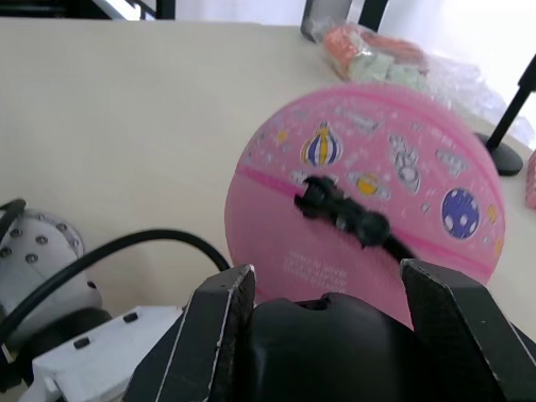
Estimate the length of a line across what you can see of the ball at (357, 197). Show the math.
True span ≈ 15.2 cm
Edge pixels: (234, 177), (504, 222)
Apparent span = √((504 − 234)² + (222 − 177)²) = 274 px
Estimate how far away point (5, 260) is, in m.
0.199
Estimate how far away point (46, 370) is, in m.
0.154
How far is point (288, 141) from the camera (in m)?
0.219
